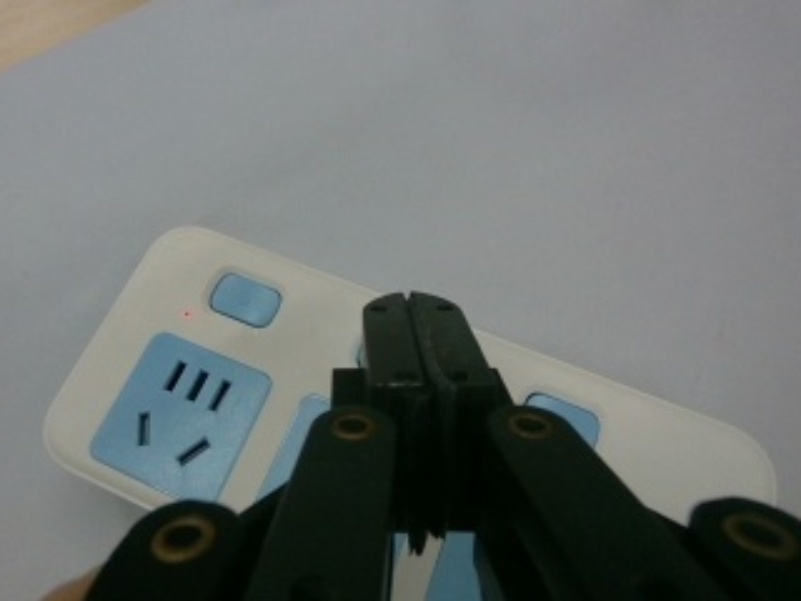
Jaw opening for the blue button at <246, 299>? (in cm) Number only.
1.1
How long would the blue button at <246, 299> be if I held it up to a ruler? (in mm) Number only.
17
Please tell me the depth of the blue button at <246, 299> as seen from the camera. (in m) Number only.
0.143
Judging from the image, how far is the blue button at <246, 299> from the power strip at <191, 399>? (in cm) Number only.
2.9
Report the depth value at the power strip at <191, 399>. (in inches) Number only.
5.2
